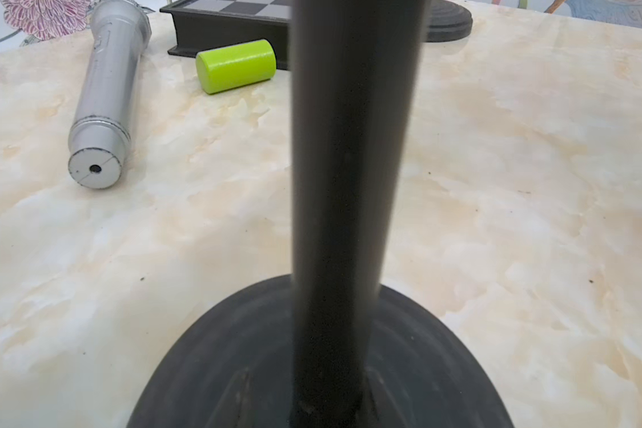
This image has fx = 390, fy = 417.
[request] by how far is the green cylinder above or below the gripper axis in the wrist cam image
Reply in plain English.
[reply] To line the gripper up with the green cylinder in its own frame, it must move 2.4 cm up.
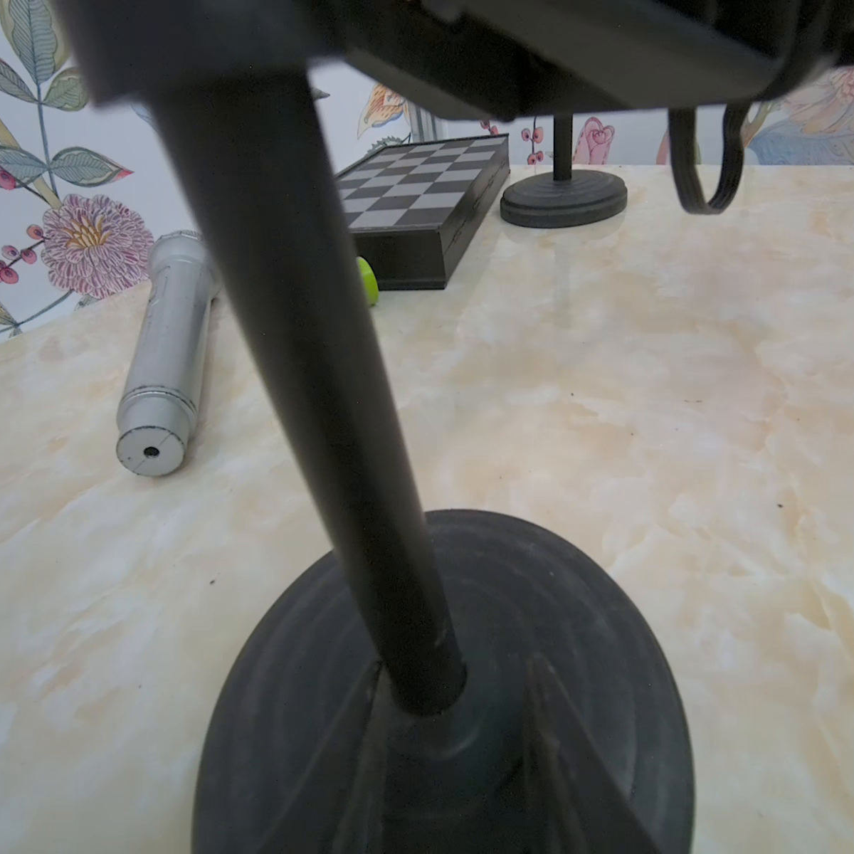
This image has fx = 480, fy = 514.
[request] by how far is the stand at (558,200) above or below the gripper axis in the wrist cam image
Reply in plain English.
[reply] To line the gripper up with the stand at (558,200) in its own frame, it must move 5.7 cm up.
